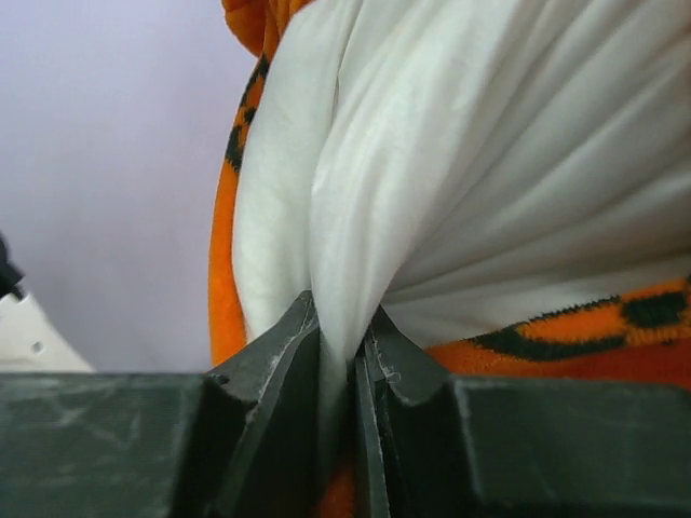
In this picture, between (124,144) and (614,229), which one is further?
(124,144)

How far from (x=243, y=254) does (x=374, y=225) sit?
0.057 meters

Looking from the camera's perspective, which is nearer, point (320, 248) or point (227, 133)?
point (320, 248)

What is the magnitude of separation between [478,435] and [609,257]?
0.419 ft

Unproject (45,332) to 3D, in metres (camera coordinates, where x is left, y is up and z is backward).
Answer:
(0.200, -0.047, -0.287)

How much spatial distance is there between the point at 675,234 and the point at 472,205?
0.061 meters

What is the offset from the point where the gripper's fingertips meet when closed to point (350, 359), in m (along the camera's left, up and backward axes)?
(-0.005, -0.006, 0.043)

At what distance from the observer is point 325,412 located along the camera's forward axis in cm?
10.5

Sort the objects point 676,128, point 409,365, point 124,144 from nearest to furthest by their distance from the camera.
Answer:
point 409,365 → point 676,128 → point 124,144

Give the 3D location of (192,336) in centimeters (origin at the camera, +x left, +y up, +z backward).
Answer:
(24.8, -12.2, -71.2)

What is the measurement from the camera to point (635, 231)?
0.130m

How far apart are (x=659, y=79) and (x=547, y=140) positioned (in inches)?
1.34

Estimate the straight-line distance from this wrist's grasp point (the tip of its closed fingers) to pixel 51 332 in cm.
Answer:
24.8

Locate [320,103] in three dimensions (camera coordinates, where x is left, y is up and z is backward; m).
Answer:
(0.007, 0.058, -0.152)

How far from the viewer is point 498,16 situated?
11.9cm

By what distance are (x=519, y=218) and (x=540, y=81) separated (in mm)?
42

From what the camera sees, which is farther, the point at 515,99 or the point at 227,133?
the point at 227,133

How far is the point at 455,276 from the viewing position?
0.463 ft

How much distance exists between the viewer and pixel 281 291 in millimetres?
142

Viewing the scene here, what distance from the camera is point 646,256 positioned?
5.23 inches

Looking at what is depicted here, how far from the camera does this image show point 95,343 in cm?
63.1

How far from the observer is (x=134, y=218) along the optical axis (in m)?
0.597

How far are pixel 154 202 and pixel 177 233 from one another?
59 mm

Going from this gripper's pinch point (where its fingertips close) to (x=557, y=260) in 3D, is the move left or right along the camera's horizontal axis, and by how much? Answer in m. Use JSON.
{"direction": "right", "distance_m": 0.073}

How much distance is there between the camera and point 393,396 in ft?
0.220

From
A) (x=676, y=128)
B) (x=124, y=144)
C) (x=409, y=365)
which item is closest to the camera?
(x=409, y=365)

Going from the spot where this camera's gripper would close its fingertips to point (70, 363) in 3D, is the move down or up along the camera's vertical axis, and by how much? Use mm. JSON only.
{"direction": "down", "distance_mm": 51}
